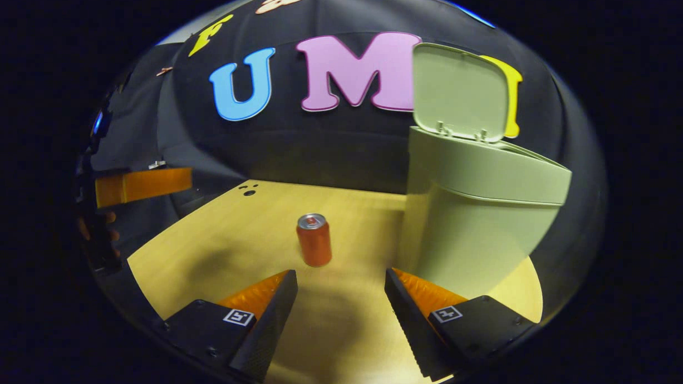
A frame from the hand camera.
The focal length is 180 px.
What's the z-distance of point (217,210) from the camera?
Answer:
57.3 centimeters
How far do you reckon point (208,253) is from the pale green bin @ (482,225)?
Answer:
56.6 centimeters
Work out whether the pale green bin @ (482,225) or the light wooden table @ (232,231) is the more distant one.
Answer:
The light wooden table
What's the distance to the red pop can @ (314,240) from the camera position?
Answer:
32.1 centimeters
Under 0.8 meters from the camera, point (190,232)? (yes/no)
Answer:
Yes
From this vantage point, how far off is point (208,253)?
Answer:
35.6 centimeters
